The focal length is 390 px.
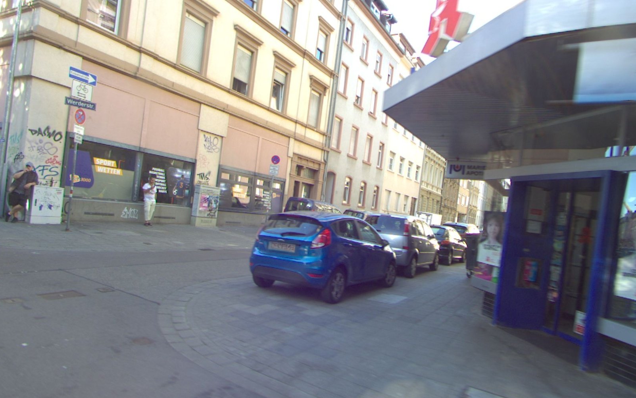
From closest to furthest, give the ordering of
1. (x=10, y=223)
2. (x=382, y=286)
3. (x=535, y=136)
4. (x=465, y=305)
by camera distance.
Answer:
(x=535, y=136) → (x=465, y=305) → (x=382, y=286) → (x=10, y=223)

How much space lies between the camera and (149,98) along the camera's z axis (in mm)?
14052

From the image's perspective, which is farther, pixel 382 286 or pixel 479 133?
pixel 382 286

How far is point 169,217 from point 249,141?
5501 mm

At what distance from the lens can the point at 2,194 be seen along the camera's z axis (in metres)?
11.1

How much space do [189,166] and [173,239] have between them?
498cm

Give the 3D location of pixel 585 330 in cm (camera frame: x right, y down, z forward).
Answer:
(373, 177, 543)

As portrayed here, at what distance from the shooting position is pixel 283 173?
21.3 meters

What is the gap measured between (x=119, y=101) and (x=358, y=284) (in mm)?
10539

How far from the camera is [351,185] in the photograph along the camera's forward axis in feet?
94.2

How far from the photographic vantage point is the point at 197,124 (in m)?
16.0

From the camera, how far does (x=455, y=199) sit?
57.7m

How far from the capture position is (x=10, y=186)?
10581 mm

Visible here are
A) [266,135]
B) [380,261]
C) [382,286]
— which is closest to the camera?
[380,261]

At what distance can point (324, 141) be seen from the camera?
24.7 m

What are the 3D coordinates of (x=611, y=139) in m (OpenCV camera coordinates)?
(4.43, -0.86, 5.97)

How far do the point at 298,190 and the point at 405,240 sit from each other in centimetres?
1380

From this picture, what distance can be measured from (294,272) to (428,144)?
13.2ft

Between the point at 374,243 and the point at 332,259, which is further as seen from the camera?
the point at 374,243

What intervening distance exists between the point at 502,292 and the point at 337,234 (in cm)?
270

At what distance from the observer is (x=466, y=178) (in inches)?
373

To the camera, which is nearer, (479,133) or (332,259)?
(332,259)

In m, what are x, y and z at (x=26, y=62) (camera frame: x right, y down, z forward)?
(-8.15, -3.66, 11.02)
